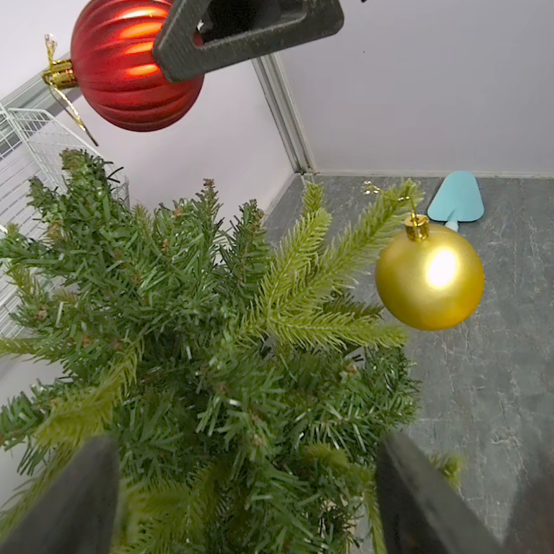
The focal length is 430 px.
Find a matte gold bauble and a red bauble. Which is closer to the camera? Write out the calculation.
Matte gold bauble: at (430, 267), depth ≈ 23.4 cm
Red bauble: at (132, 98), depth ≈ 16.8 cm
Depths: 16.8 < 23.4
Closer: red bauble
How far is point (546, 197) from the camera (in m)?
0.586
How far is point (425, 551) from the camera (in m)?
0.063
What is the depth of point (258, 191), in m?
0.839
